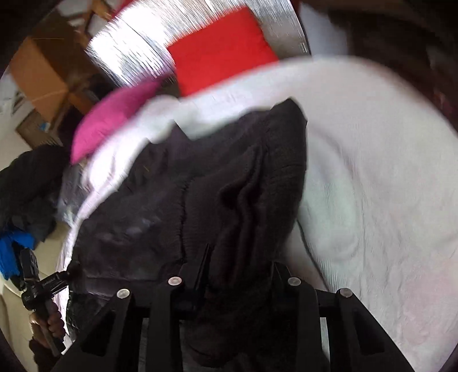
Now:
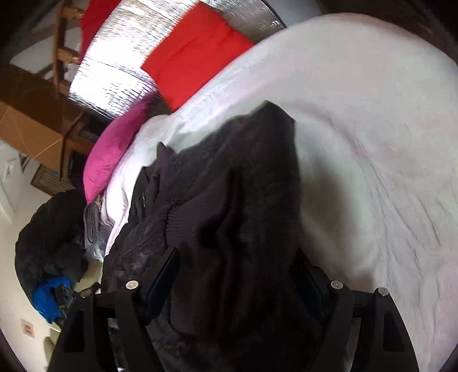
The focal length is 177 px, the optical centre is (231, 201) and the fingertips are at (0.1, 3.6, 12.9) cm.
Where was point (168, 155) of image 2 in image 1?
[181, 135]
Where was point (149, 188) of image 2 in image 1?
[155, 161]
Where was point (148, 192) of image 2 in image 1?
[153, 164]
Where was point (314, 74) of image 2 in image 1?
[331, 106]
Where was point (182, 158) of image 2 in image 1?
[196, 139]
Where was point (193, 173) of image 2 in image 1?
[208, 154]
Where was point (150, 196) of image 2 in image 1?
[155, 169]
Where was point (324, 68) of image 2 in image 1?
[339, 104]
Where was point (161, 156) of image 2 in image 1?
[174, 134]
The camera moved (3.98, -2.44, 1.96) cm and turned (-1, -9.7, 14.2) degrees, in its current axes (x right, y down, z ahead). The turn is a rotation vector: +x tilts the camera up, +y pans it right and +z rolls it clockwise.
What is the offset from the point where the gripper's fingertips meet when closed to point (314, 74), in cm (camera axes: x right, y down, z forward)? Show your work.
Match in image 1: (331, 106)
Lens distortion: large, but it has little effect on this depth
Without the rotation = (331, 106) rotated by (1, 9.7, -14.2) degrees = (345, 63)
Shift in x = 345 − 314 = 31 px
Pixels from centre = 345 − 231 = 114 px
Depth = (focal length × move right − pixels from centre × move ahead) ÷ shift = (177 × 3.98 − 114 × 1.96) ÷ 31 = (704.46 − 223.44) ÷ 31 = 481.02 ÷ 31 = 15.5 cm
Right of the camera ≈ 10.1 cm
Down from the camera ≈ -15.4 cm
Offset = (right, down, depth) − fingertips = (10.1, -15.4, 15.5) − (0.1, 3.6, 12.9) = (10.0, -19.0, 2.6) cm
Between the fingers? no
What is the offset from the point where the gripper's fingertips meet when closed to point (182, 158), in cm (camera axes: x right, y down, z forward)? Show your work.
Match in image 1: (196, 139)
Lens distortion: small
Without the rotation = (196, 139) rotated by (1, 9.7, -14.2) degrees = (212, 144)
Shift in x = 212 − 182 = 30 px
Pixels from centre = 212 − 231 = -19 px
Depth = (focal length × move right − pixels from centre × move ahead) ÷ shift = (177 × 3.98 − (-19) × 1.96) ÷ 30 = (704.46 − (-37.24)) ÷ 30 = 741.7 ÷ 30 = 24.7 cm
Right of the camera ≈ -7.3 cm
Down from the camera ≈ -6.3 cm
Offset = (right, down, depth) − fingertips = (-7.3, -6.3, 24.7) − (0.1, 3.6, 12.9) = (-7.4, -9.9, 11.8) cm
Between the fingers? no
